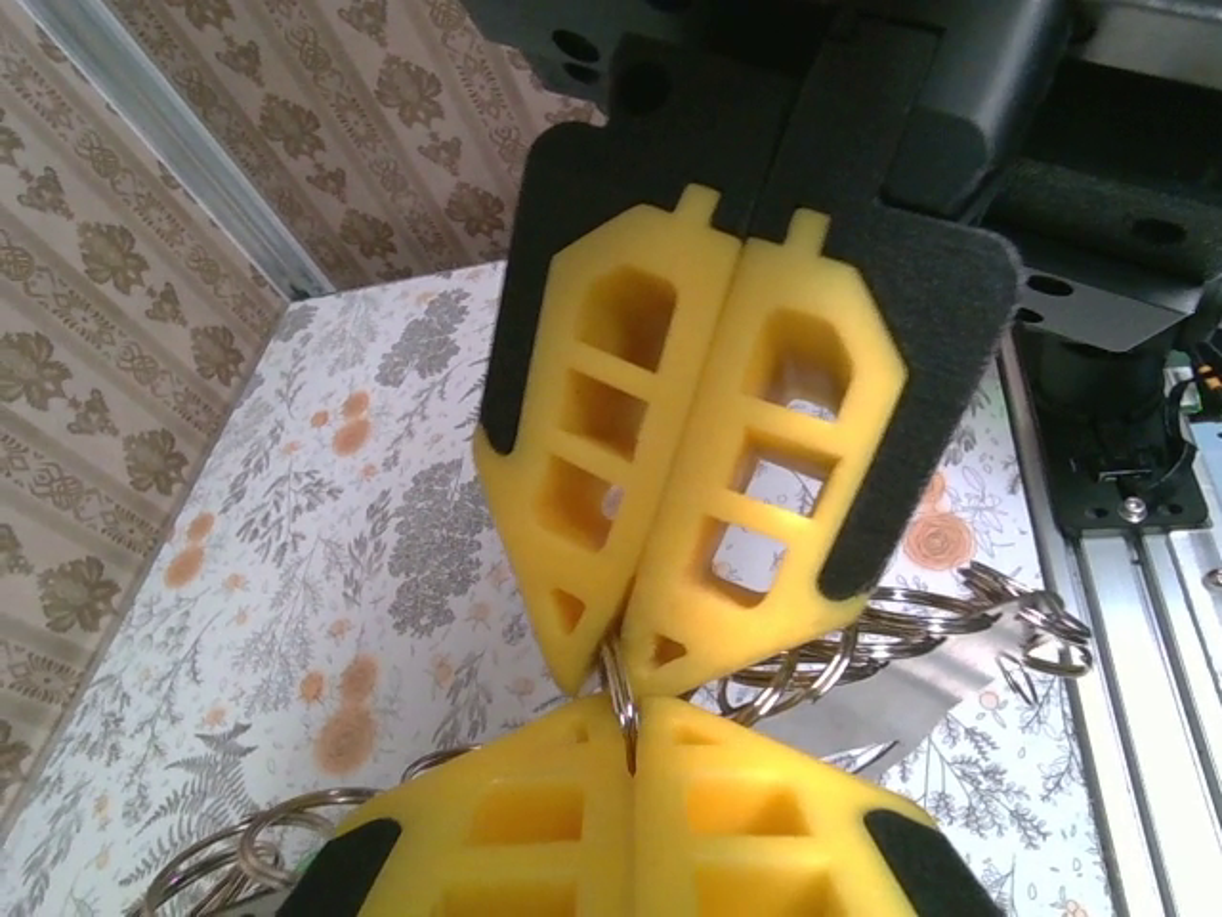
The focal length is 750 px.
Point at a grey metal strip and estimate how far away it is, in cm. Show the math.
Location: (218, 172)
Endpoints: (162, 159), (202, 124)
Apparent size = √((202 − 162)² + (159 − 124)²) = 53 px
Actual size ≈ 5.5 cm
Depth = focal length × actual size ÷ apparent size = 750 × 5.5 ÷ 53 = 77.8 cm
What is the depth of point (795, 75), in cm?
7.6
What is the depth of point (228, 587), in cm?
61.6
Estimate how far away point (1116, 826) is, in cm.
33.5
